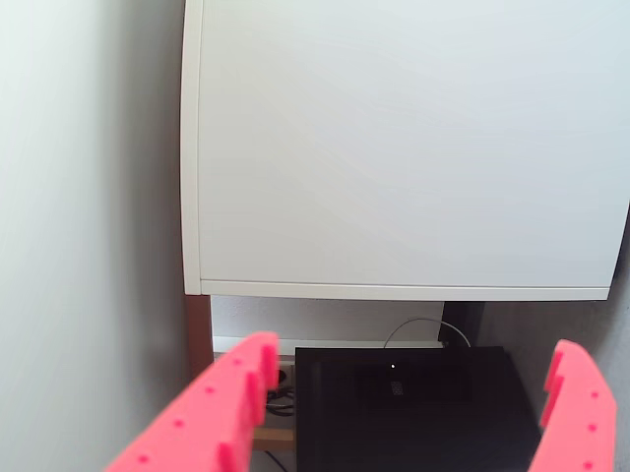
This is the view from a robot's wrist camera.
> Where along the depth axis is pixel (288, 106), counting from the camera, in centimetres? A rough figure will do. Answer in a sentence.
The z-distance from the camera to pixel (288, 106) is 47 centimetres.
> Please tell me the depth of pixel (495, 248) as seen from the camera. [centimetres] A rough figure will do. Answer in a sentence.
From the viewpoint of this photo, pixel (495, 248) is 53 centimetres away.
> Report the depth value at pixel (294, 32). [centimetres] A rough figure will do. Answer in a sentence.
The range from the camera to pixel (294, 32) is 46 centimetres.
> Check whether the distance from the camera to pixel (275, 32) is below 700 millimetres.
yes
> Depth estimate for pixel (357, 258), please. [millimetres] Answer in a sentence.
The z-distance from the camera to pixel (357, 258) is 518 millimetres.
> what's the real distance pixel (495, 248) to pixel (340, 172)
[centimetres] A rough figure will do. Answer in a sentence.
distance from pixel (495, 248) to pixel (340, 172) is roughly 15 centimetres
